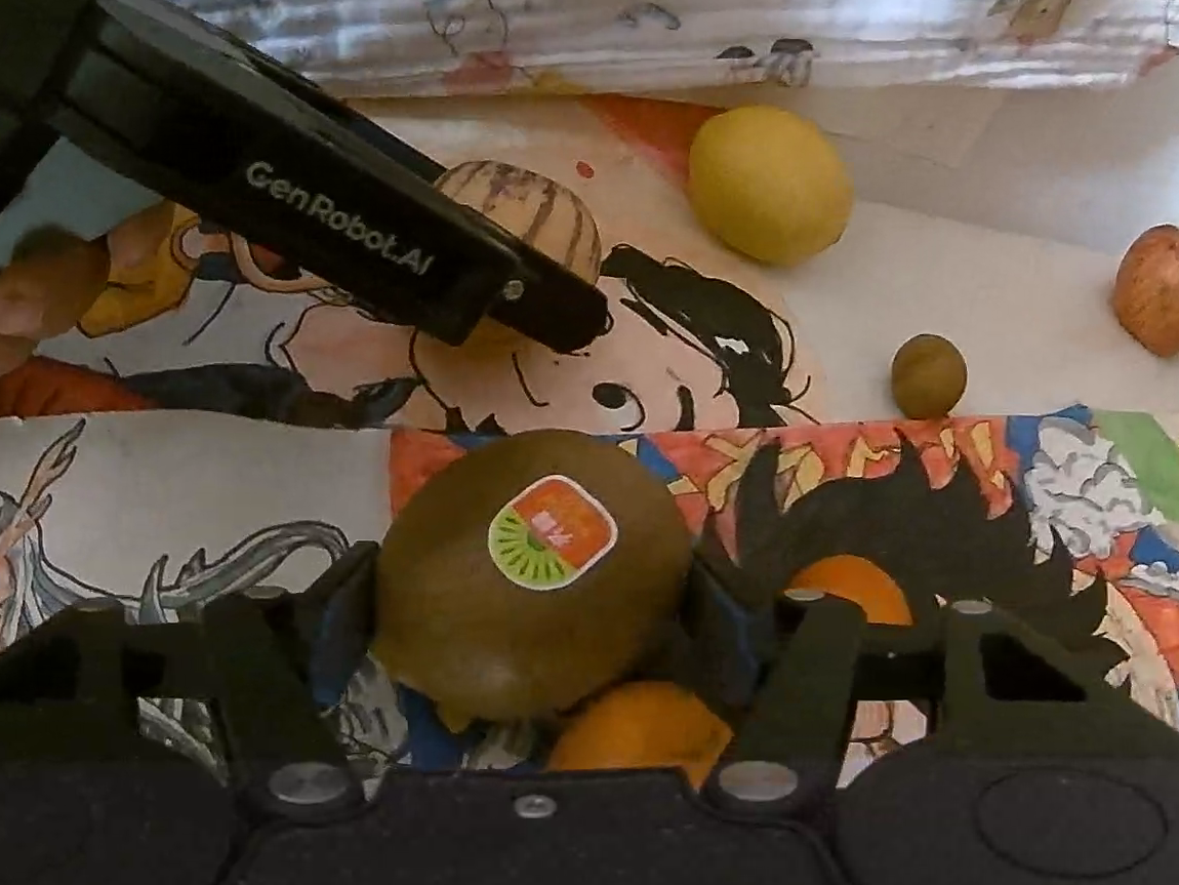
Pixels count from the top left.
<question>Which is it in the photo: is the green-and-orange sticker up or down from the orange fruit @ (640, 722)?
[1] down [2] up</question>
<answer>2</answer>
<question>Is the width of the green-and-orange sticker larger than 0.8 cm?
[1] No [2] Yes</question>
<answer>2</answer>
